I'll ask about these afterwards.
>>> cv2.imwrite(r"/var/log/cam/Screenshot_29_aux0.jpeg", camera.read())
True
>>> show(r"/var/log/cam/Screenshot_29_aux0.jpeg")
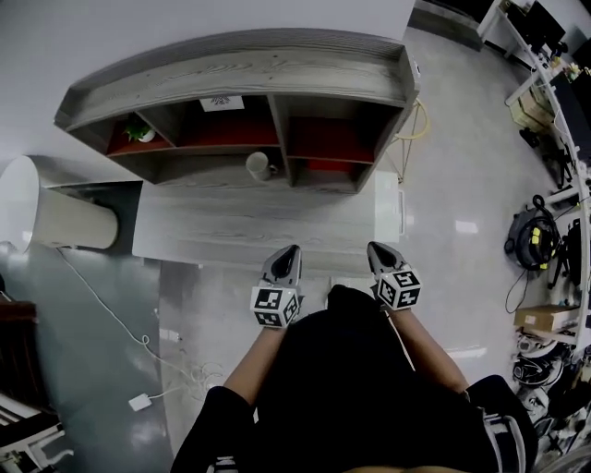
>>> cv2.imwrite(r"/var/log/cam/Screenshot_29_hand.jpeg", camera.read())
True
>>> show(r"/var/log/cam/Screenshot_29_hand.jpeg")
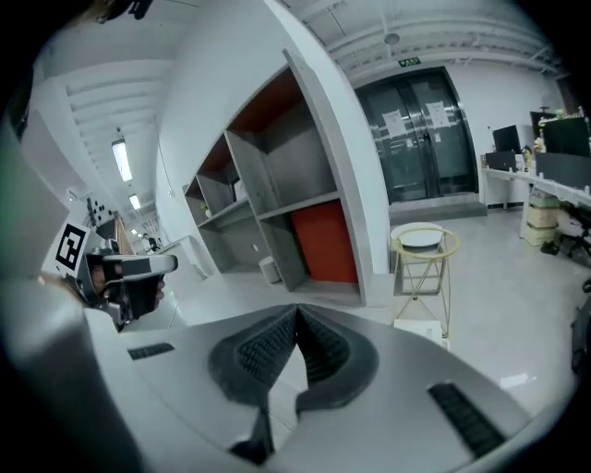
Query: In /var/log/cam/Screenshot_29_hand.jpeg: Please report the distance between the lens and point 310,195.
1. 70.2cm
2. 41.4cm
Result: 2
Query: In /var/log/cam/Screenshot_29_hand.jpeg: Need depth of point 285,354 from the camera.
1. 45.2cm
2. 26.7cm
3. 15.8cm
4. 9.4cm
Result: 4
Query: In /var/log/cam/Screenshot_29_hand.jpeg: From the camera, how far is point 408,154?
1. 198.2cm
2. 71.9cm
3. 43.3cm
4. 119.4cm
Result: 1
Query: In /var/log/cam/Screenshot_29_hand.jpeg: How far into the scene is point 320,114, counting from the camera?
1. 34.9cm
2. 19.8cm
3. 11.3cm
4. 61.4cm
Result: 2
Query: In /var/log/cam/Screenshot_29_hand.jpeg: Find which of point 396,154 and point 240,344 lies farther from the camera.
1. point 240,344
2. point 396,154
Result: 2
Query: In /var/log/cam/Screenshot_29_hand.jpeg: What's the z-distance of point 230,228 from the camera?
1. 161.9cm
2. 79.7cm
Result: 2
